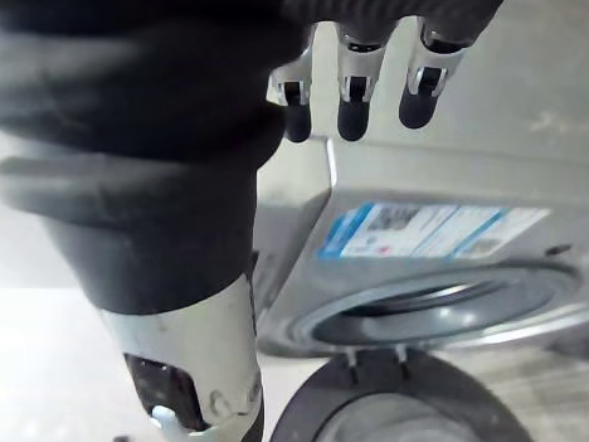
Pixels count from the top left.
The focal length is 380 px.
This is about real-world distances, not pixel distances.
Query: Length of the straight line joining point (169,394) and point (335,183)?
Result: 0.166 m.
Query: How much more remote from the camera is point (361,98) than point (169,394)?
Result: 0.081 m.
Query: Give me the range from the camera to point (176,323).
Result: 0.069 m.
